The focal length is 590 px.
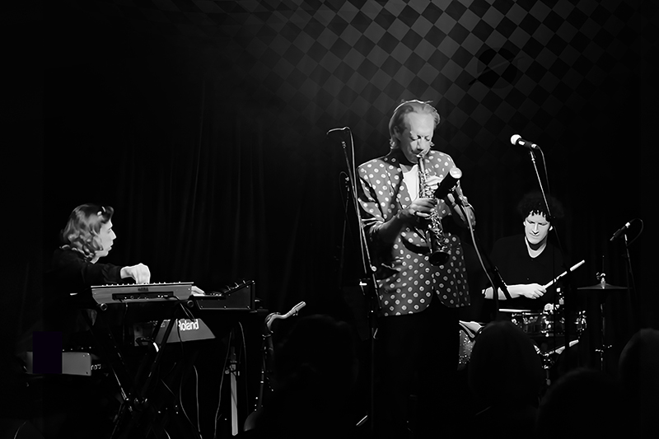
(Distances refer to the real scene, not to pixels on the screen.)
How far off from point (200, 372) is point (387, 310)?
155cm

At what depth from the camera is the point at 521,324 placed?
3.65 m

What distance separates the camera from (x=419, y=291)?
10.1ft

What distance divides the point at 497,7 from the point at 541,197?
1.29m

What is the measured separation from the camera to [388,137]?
3912 mm

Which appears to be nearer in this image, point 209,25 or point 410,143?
point 410,143

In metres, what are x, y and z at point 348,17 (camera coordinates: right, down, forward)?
(0.12, -1.35, 3.97)

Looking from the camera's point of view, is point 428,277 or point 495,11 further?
point 495,11

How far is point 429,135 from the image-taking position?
339 centimetres

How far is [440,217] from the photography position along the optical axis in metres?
3.27

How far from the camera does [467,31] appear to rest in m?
3.93

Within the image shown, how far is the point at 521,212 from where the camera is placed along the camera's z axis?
386 cm

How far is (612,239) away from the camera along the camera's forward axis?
3641mm

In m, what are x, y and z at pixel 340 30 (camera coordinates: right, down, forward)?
(0.07, -1.27, 3.98)

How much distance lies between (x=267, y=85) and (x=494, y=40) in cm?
155

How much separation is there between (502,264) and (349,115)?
4.60 ft

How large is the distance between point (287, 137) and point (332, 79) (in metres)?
0.49

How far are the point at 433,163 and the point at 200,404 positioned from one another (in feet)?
7.15

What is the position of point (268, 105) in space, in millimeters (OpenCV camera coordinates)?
(-421, -780, 4062)

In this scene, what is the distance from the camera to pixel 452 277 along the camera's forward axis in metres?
3.12
